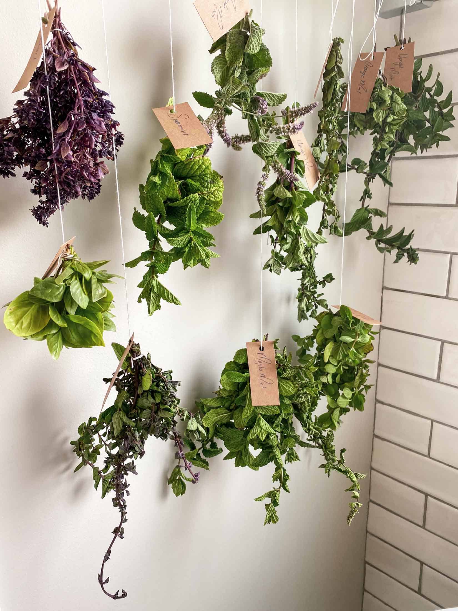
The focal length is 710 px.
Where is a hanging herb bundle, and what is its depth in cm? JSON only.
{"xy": [132, 433], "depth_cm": 89.5}
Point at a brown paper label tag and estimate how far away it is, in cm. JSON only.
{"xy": [35, 53], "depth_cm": 76.6}
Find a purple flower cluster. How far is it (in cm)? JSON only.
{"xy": [298, 111], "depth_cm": 94.9}
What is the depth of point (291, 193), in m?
0.99
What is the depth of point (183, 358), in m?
1.06
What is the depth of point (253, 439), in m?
1.01
